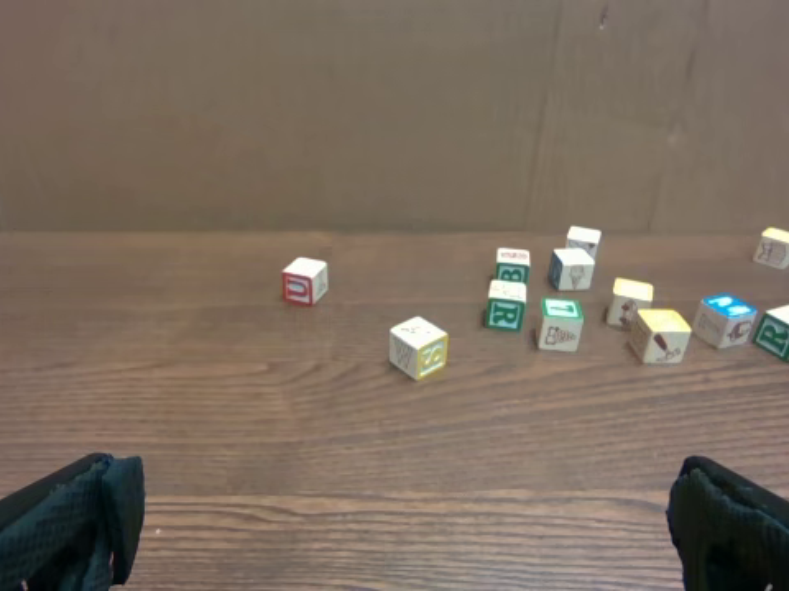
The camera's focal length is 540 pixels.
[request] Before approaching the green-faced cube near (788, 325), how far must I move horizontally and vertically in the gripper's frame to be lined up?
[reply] 305 millimeters right and 124 millimeters down
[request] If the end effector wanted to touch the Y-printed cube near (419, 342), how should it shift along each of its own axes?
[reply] 23 millimeters right, 123 millimeters down and 255 millimeters forward
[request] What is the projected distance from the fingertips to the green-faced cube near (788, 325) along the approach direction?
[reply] about 281 millimeters
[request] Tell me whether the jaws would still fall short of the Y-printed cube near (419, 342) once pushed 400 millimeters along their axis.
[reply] nope
